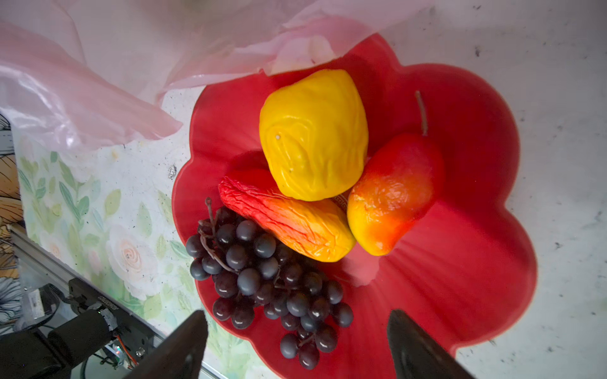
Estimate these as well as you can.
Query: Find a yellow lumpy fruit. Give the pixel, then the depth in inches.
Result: (312, 134), 4.4 inches
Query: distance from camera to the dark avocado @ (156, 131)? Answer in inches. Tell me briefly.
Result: I don't see a dark avocado.
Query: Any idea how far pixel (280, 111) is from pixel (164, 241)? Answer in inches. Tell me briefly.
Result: Pixel (164, 241) lies at a distance from pixel (280, 111) of about 10.1 inches.
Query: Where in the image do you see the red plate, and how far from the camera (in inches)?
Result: (460, 262), 5.5 inches
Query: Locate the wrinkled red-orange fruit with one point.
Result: (285, 226)
